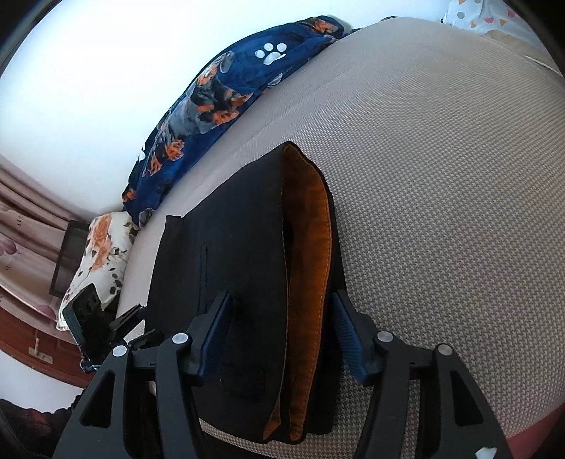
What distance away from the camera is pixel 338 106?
208 mm

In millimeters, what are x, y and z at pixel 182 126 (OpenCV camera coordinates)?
(-248, -285, 453)

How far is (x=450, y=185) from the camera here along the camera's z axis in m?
0.102

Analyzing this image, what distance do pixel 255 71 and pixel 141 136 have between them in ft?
1.671

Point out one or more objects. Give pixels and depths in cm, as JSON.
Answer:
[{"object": "floral pillow", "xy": [102, 254], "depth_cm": 71.7}]

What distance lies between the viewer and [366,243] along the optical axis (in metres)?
0.130

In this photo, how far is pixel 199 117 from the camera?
1.414 feet

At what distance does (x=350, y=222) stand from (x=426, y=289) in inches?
2.74

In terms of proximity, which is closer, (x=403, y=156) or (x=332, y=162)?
(x=403, y=156)

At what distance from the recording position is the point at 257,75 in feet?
1.203

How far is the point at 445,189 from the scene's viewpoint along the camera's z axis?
0.103 metres

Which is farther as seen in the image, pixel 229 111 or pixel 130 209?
pixel 130 209

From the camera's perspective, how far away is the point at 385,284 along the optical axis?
111 mm

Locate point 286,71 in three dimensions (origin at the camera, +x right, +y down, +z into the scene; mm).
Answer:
(11, -366, 371)

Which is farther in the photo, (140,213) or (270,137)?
(140,213)

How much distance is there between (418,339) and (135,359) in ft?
0.428

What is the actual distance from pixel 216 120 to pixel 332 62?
0.295 metres

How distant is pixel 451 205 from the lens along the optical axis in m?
0.098
